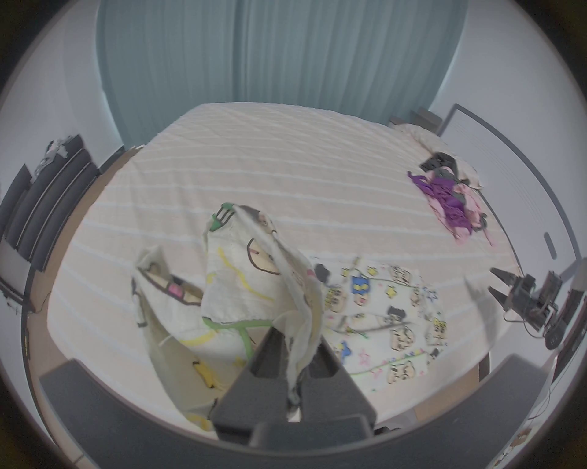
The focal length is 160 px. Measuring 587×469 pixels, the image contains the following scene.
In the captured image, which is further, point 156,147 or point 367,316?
point 156,147

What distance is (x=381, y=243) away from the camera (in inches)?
13.12

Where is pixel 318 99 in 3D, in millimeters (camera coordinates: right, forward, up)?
(210, 1054, 1117)

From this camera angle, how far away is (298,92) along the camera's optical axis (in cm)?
100.8

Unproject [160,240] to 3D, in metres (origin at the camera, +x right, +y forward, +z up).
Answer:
(-0.275, 0.271, -0.011)

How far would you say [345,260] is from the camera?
0.983 feet

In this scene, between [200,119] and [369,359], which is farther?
[200,119]

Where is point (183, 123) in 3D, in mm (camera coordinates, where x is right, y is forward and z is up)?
(-584, 630, 597)

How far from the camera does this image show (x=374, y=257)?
1.018ft

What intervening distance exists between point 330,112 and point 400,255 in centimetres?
102.7

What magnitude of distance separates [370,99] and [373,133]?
2.180ft

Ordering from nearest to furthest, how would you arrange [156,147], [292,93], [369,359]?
[369,359] → [156,147] → [292,93]

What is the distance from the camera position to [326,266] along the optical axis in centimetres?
28.8

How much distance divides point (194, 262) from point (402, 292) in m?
0.385

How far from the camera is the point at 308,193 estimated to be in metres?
0.392

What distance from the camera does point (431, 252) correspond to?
0.338 meters

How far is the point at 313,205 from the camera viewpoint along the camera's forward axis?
0.371 m

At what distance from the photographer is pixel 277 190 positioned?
0.386 m

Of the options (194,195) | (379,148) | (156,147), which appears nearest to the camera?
(194,195)

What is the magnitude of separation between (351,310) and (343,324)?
0.084 ft

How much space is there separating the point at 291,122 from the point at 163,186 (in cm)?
62.5

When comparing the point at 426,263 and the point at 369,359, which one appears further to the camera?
the point at 426,263

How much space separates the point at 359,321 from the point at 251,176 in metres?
0.410
